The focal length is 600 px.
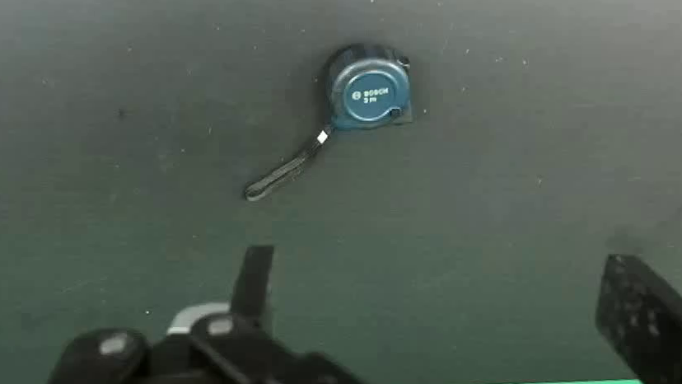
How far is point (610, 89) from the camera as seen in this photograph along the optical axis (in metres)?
0.507

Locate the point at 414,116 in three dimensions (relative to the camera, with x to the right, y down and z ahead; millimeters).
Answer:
(60, -61, 496)

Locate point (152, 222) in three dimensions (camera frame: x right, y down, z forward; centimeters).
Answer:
(-16.3, 2.6, 51.8)

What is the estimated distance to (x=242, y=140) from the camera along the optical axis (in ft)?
1.599

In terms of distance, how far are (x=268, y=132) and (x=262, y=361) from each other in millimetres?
395

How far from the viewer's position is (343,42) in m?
0.454

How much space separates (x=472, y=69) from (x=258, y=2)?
17.3cm

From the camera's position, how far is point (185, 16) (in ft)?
1.401

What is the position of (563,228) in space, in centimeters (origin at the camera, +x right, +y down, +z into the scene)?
(21.4, 3.6, 58.7)

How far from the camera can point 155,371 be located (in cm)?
10.9

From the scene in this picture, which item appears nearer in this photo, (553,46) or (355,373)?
(553,46)

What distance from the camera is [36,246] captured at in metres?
0.514

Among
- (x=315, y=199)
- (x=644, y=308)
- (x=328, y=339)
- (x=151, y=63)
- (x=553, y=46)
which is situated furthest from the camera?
(x=328, y=339)

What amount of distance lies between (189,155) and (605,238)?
0.407 m

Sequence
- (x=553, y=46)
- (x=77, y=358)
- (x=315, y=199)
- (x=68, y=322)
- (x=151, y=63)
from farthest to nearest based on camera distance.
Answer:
(x=68, y=322) → (x=315, y=199) → (x=553, y=46) → (x=151, y=63) → (x=77, y=358)

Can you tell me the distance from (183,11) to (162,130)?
0.316 ft

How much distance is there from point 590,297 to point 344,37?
399 millimetres

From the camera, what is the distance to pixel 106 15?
41.9 centimetres

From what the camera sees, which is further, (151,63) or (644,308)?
(151,63)

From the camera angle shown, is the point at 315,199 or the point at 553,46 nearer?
the point at 553,46

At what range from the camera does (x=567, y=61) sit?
487 mm

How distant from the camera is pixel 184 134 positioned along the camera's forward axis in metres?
0.478

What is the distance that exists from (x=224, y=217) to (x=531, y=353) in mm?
391
